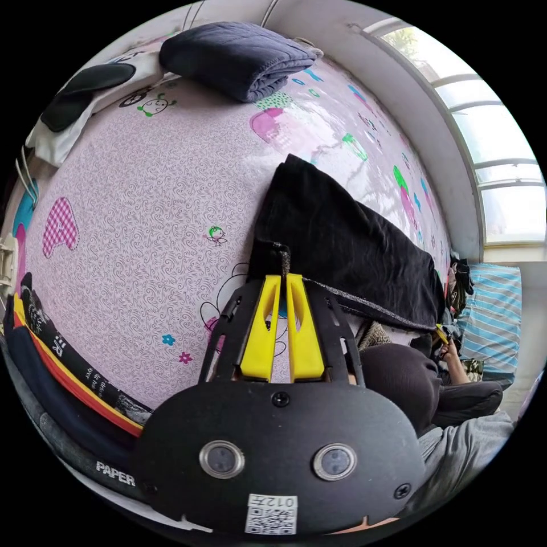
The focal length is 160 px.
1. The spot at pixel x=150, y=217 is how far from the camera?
roughly 150 millimetres
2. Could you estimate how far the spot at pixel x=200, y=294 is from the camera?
roughly 180 millimetres
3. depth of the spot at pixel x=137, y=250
roughly 145 millimetres
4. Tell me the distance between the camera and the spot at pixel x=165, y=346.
roughly 159 millimetres
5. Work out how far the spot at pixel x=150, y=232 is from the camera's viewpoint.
roughly 152 millimetres
